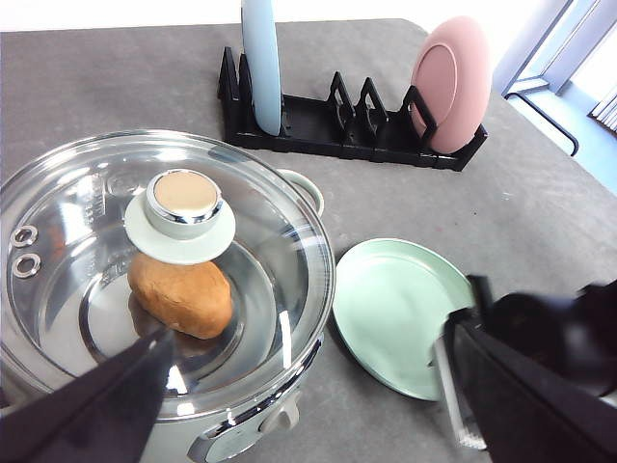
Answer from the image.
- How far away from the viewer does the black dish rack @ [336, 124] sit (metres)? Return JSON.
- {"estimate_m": 0.705}
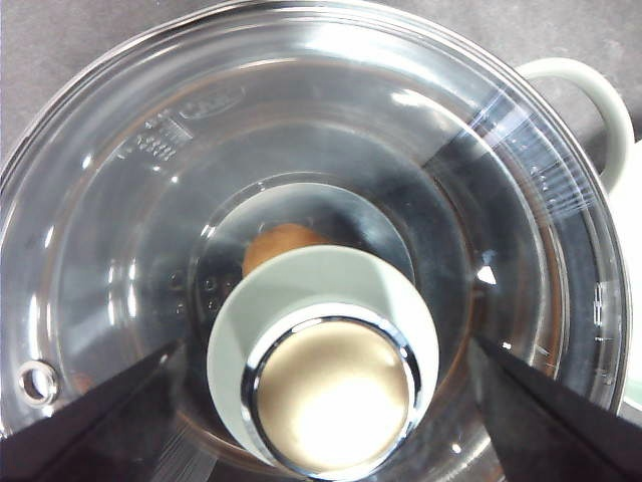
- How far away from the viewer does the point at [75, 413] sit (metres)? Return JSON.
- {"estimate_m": 0.086}
